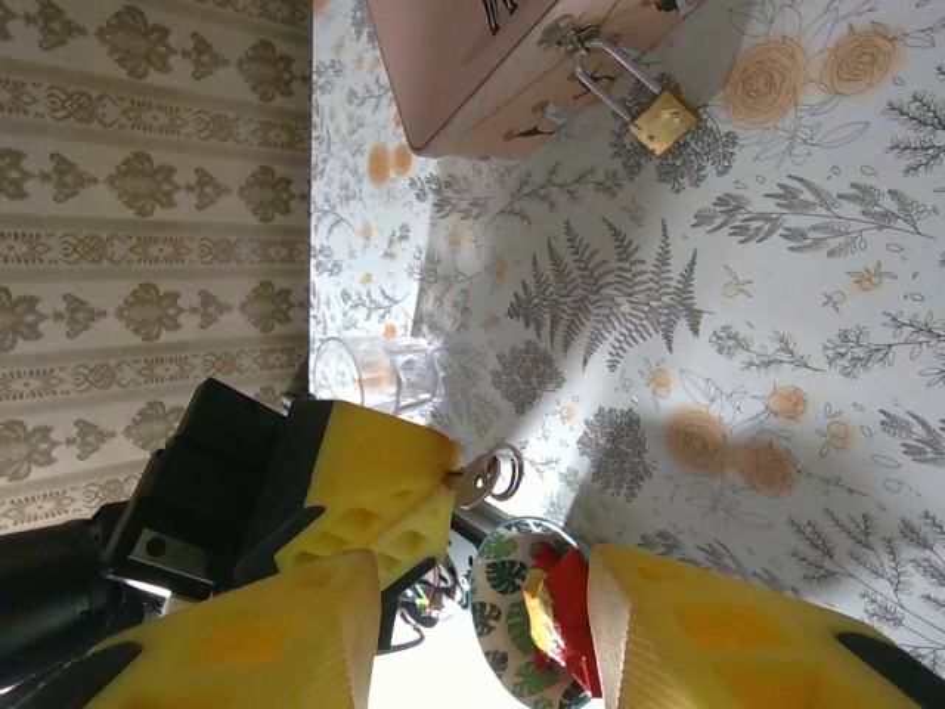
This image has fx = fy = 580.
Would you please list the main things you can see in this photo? I can see a pink box with a padlock, a clear glass, a key held by a yellow gripper, a leaf-patterned bowl with shiny red and gold wrappers, a floral-patterned surface and patterned wallpaper.
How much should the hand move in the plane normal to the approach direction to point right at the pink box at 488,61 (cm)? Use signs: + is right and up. [0.7, 8.4]
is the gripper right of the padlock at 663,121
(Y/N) N
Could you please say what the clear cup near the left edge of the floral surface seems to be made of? It seems to be made of clear glass or transparent plastic.
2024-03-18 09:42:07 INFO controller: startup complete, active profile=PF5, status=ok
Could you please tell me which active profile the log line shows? PF5
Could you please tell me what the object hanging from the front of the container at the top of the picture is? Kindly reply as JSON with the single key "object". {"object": "padlock"}
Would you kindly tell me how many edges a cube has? Twelve edges
